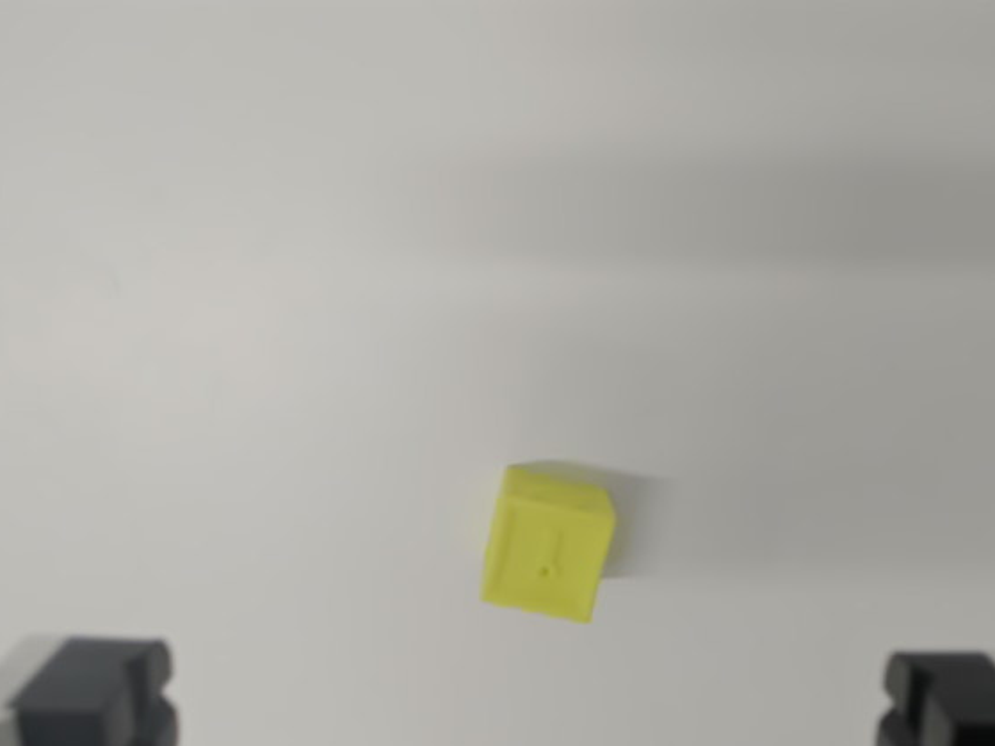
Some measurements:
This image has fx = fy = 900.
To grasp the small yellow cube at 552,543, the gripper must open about 5.7 centimeters.
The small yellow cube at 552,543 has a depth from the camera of 42.3 centimeters.
